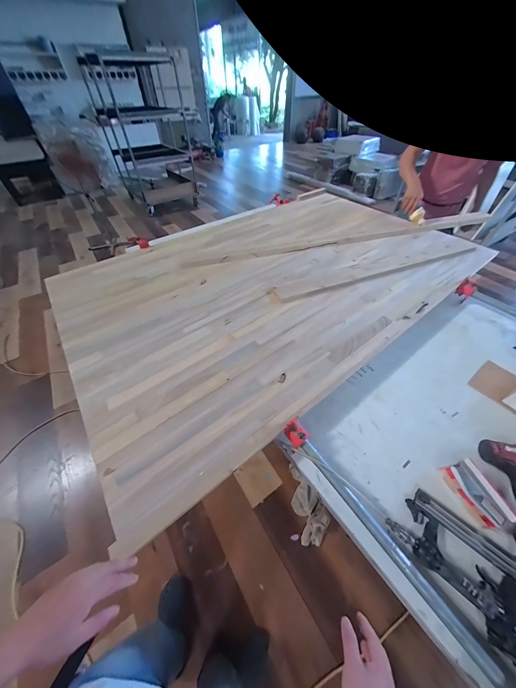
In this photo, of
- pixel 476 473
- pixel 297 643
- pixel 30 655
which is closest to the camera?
pixel 30 655

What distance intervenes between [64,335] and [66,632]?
2.630ft

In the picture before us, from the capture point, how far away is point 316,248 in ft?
3.84

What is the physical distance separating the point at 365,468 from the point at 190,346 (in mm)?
629

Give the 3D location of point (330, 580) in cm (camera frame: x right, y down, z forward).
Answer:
(31.3, 101.9, 98.2)

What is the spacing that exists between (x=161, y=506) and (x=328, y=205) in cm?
175.8

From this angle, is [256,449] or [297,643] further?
[297,643]

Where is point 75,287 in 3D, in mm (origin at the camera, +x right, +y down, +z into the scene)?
(-756, -234, 944)

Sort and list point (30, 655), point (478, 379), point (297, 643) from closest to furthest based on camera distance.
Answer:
1. point (30, 655)
2. point (478, 379)
3. point (297, 643)

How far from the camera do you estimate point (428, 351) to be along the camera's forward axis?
842 mm

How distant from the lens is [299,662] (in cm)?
84.3

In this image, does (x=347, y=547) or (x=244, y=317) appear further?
(x=347, y=547)

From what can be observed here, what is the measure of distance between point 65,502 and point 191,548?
0.69 meters

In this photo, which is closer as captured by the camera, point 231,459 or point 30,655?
point 30,655

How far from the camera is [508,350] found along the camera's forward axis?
83.5 centimetres

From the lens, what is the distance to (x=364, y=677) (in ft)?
1.04

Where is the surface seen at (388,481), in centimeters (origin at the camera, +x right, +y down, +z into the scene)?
(33.6, 35.3, 58.6)

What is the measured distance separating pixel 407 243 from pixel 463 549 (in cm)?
120.2

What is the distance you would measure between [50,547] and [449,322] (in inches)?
77.97

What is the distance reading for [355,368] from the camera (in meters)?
0.72

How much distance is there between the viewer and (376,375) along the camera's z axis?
785mm

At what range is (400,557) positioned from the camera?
0.46m

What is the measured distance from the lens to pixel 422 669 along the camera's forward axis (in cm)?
84.1
